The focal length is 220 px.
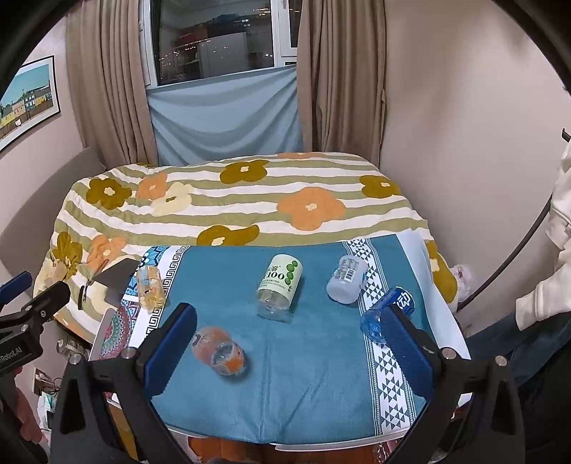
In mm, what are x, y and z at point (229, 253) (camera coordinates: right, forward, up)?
(-132, 503, -49)

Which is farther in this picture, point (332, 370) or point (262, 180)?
point (262, 180)

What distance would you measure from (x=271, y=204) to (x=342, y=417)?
83.0 cm

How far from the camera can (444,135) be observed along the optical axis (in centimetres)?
71.6

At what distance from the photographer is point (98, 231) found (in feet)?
2.71

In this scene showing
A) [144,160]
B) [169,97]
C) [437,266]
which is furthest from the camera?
[144,160]

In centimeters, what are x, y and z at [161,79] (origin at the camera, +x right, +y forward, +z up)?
(-88.1, 110.8, 111.2)

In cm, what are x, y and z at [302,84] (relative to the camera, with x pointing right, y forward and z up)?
(10.1, 115.0, 92.2)

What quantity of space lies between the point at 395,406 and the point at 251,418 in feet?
0.74

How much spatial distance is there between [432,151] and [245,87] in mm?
1207

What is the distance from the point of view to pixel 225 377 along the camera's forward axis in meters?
0.29

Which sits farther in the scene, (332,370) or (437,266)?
(437,266)

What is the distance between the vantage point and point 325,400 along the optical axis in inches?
10.12

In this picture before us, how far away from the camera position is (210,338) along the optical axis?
0.27m

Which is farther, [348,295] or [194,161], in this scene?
[194,161]

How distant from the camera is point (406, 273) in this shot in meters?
0.42

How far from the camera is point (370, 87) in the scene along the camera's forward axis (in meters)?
1.13

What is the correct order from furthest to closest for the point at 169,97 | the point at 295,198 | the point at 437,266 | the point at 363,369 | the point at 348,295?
the point at 169,97, the point at 295,198, the point at 437,266, the point at 348,295, the point at 363,369

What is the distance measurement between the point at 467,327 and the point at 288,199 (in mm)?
1009

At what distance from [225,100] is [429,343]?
1.62 meters

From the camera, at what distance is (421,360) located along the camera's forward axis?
60 mm

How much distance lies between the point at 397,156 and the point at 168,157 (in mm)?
1624

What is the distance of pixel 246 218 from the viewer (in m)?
0.89
